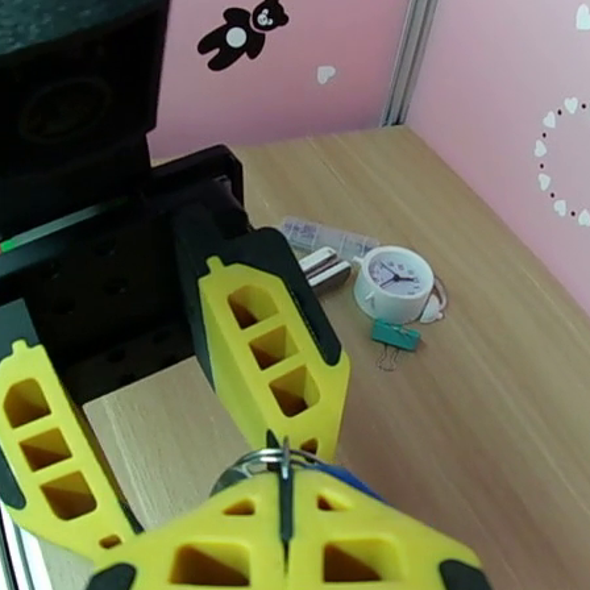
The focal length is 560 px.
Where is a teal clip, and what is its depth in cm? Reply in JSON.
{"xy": [394, 333], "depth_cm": 58.8}
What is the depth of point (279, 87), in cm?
89.9
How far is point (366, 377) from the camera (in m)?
0.556
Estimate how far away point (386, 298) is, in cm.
59.6
